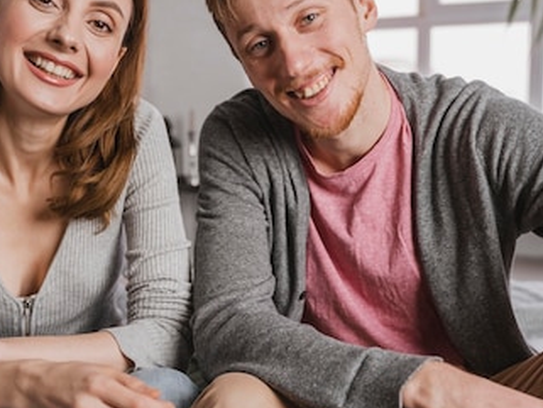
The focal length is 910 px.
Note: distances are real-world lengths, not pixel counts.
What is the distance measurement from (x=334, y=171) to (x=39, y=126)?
458mm

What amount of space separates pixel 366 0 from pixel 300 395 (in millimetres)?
671

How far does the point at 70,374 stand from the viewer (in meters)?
1.00

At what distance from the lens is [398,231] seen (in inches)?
53.1

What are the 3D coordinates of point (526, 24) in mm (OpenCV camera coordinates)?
(1249, -880, 4689)

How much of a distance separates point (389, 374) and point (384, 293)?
341mm

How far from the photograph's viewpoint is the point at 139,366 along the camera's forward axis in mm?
1270

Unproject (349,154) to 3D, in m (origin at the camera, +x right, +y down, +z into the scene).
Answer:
(0.12, -0.07, 1.39)

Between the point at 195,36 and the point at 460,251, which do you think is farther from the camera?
the point at 195,36

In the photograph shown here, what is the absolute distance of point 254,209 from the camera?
53.8 inches

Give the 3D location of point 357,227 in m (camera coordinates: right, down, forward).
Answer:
(0.13, 0.04, 1.36)

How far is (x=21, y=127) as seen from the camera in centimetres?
139

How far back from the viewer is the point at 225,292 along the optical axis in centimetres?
127

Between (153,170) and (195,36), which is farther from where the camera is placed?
(195,36)

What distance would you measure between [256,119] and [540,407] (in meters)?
0.67

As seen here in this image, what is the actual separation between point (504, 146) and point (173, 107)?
9.85 ft

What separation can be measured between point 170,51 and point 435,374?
131 inches

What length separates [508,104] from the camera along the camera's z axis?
1.32 metres

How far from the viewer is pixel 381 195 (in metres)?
1.37

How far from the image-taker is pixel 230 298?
126cm
